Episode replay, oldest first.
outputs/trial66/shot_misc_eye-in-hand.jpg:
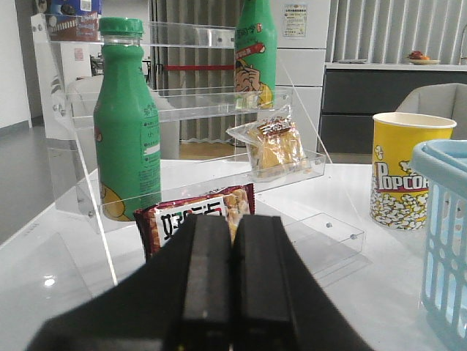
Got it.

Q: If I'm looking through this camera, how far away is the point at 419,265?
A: 19.8 inches.
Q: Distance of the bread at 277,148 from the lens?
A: 20.0 inches.
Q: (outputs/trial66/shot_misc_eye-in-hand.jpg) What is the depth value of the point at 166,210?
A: 14.2 inches.
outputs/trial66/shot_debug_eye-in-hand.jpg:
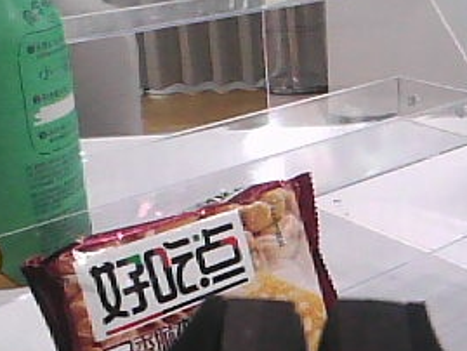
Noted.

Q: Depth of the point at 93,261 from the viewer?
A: 14.1 inches.
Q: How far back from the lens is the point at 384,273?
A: 23.3 inches.
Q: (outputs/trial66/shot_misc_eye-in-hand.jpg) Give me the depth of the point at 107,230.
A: 14.7 inches.
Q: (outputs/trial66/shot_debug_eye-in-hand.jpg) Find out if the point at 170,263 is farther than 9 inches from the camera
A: Yes.
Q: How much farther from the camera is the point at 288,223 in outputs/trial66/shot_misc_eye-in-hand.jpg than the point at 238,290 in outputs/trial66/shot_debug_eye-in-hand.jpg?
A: 8.4 inches.
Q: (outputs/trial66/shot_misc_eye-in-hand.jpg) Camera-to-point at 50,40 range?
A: 16.9 inches.
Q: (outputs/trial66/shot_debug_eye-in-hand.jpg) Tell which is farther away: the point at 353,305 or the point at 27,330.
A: The point at 27,330.
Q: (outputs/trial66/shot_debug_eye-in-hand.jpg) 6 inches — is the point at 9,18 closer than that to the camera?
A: No.
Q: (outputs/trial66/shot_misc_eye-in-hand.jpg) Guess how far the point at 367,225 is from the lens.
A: 24.1 inches.
